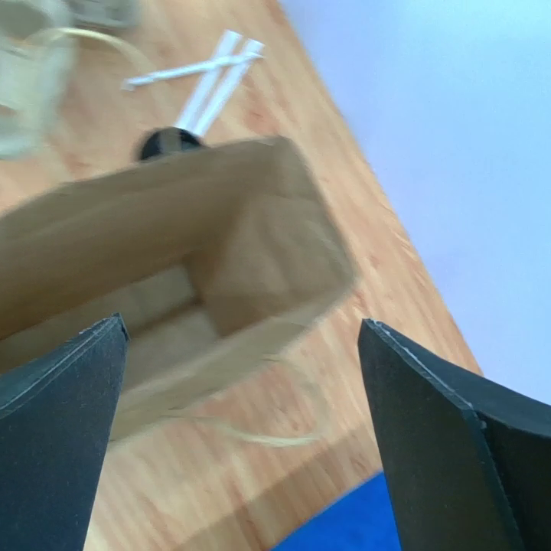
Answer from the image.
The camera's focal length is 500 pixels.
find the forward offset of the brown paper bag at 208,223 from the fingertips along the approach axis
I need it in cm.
27.0 cm

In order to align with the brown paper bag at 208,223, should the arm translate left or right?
Left

